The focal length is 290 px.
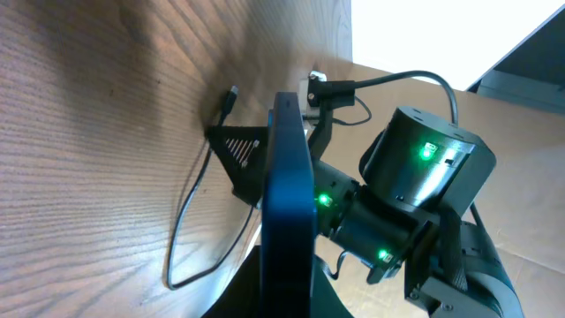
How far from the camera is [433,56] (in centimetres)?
76.2

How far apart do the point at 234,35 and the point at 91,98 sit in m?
0.150

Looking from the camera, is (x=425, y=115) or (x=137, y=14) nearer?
(x=137, y=14)

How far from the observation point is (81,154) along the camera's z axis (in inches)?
6.70

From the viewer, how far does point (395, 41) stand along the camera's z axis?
0.757m

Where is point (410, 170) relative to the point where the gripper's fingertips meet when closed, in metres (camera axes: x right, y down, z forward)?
(0.084, -0.027, 0.093)

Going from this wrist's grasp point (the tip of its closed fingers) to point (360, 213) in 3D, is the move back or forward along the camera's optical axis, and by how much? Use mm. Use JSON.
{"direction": "forward", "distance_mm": 123}

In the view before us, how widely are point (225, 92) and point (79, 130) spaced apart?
6.07 inches

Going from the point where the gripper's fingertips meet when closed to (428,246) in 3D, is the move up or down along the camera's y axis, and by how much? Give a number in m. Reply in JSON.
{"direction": "down", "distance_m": 0.028}

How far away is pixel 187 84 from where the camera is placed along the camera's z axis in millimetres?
236

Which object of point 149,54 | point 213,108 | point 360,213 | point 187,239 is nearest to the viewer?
point 149,54

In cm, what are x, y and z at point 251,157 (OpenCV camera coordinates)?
(-3.0, -0.2, 26.0)

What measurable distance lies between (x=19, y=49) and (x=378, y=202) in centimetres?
22.8

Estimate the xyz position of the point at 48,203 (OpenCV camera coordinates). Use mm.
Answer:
(-136, 25, 162)

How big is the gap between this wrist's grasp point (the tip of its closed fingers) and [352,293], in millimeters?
934

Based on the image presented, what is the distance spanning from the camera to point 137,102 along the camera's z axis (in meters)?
0.195

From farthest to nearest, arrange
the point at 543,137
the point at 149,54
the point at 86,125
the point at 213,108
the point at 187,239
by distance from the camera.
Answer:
the point at 543,137, the point at 187,239, the point at 213,108, the point at 149,54, the point at 86,125

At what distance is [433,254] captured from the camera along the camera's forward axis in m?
0.195

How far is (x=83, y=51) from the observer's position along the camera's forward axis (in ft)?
0.490

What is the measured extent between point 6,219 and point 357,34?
0.824m

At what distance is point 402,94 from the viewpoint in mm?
922

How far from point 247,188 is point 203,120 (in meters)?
0.094

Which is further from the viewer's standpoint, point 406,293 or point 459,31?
point 459,31

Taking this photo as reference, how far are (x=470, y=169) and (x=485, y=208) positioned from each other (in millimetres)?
790

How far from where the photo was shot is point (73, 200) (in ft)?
0.580

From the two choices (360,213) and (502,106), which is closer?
(360,213)

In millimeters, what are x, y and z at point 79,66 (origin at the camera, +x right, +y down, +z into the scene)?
(-109, -49, 150)
